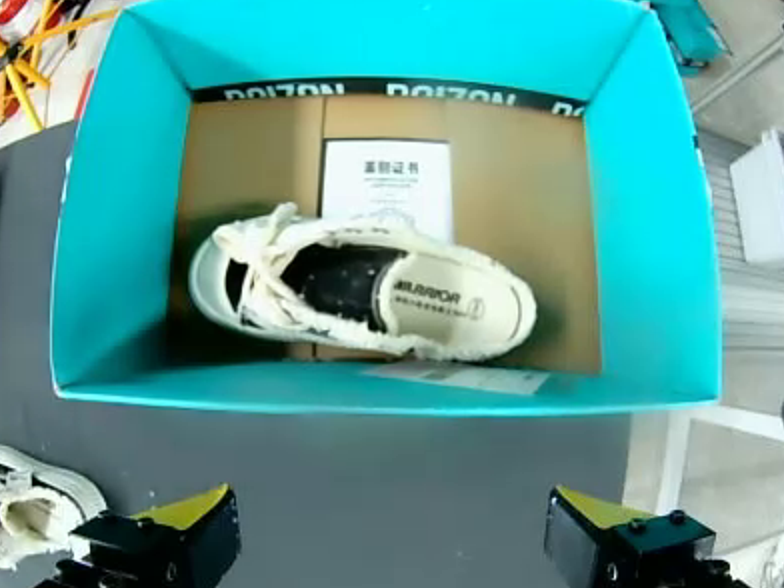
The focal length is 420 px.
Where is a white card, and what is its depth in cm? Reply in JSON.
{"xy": [387, 179], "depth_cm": 34.5}
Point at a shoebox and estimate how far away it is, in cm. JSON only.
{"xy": [547, 85], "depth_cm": 30.2}
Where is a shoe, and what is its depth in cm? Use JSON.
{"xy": [361, 283], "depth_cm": 26.6}
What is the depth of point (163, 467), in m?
0.349
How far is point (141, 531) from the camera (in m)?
0.067
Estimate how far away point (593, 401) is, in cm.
20.6
